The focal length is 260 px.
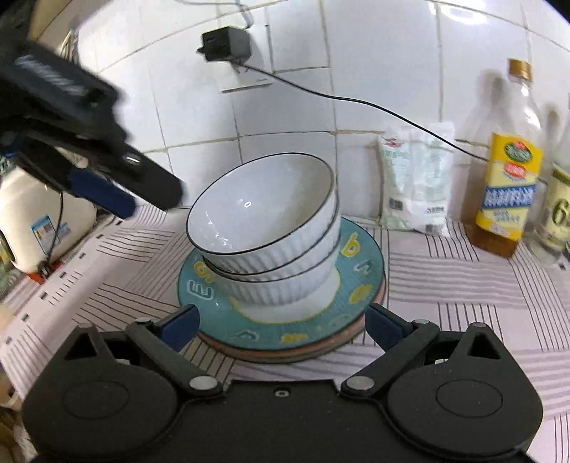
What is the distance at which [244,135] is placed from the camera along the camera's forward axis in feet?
1.263

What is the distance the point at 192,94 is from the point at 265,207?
264mm

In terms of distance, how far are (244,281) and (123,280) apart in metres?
0.245

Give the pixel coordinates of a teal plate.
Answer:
(360,281)

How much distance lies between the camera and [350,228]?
0.301 m

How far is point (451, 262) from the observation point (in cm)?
25.8

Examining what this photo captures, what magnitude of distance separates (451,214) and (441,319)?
0.684 ft

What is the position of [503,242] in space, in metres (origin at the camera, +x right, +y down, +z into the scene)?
(0.287, -0.009, 0.256)

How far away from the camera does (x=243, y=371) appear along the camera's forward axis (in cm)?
20.9

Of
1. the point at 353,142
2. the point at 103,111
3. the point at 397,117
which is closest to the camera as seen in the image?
the point at 103,111

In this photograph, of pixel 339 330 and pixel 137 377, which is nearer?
pixel 137 377

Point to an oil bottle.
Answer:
(508, 178)

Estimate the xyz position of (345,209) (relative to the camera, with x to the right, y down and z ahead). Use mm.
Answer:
(104, -61, 406)

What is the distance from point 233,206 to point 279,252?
88mm

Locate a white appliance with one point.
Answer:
(32,221)

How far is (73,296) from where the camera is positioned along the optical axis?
0.322 meters

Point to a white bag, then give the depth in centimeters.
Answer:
(415, 178), 29.8 centimeters

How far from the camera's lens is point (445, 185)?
28.9 cm

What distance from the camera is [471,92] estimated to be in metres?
0.241

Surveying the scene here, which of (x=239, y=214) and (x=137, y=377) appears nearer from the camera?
(x=137, y=377)

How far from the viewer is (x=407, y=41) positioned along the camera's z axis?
23.7 centimetres
